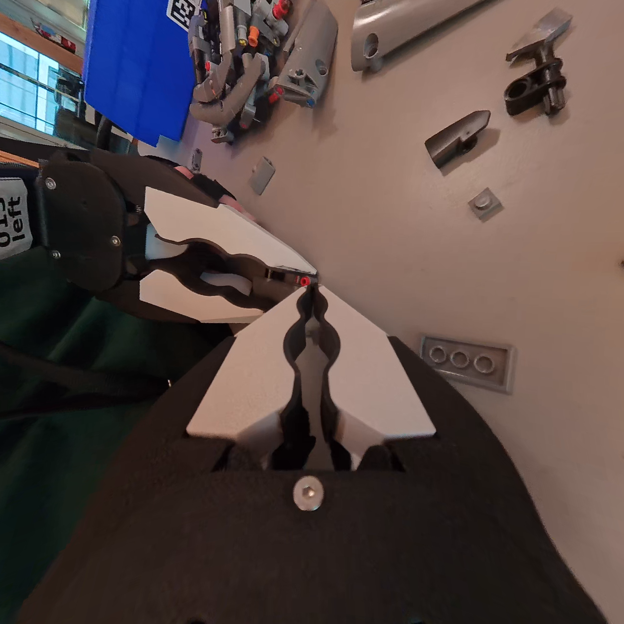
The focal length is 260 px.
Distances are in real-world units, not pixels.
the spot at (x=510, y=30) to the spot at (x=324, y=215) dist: 10.3cm
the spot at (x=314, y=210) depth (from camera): 16.9cm
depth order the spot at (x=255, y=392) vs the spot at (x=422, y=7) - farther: the spot at (x=422, y=7)
